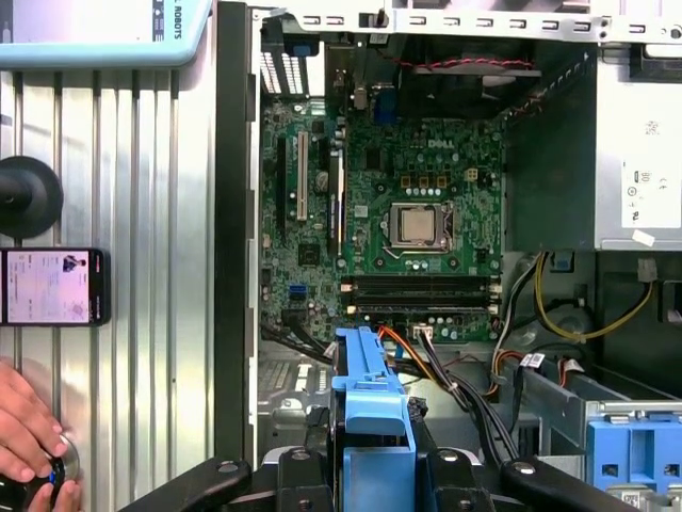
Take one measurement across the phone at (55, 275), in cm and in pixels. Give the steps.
Physical span ≈ 7.8 cm
Edges: (55, 248), (55, 325)
Span in pixels = 325 − 248 = 77 px
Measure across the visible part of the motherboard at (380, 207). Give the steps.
Physical span ≈ 20.4 cm
Edges: (378, 325), (383, 120)
Span in pixels = √((383 − 378)² + (325 − 120)²) = 205 px
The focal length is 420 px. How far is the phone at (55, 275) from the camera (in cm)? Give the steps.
Depth = focal length × physical span / span in pixels = 420 × 7.8 / 77 = 42.5 cm
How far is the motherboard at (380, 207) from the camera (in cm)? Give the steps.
Depth = focal length × physical span / span in pixels = 420 × 20.4 / 205 = 41.8 cm
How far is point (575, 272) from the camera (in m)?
0.444
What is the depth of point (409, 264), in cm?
42.7
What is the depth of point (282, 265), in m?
0.422
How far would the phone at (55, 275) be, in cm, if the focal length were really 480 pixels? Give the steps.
Depth = focal length × physical span / span in pixels = 480 × 7.8 / 77 = 48.6 cm
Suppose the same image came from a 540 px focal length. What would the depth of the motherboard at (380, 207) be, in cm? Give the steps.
Depth = focal length × physical span / span in pixels = 540 × 20.4 / 205 = 53.7 cm
